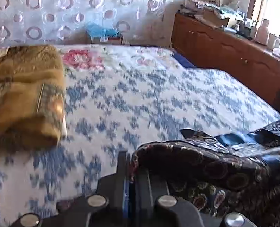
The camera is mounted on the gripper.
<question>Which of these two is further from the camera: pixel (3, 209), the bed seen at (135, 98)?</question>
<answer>bed seen at (135, 98)</answer>
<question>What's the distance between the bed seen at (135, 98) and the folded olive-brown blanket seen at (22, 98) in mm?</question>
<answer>253</answer>
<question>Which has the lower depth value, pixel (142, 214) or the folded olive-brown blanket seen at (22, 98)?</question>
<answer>pixel (142, 214)</answer>
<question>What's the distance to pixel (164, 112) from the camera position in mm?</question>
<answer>461</answer>
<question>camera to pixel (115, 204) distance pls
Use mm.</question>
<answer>74</answer>
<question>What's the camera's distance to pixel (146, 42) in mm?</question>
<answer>2443</answer>
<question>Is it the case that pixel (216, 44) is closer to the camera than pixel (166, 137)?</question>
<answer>No</answer>
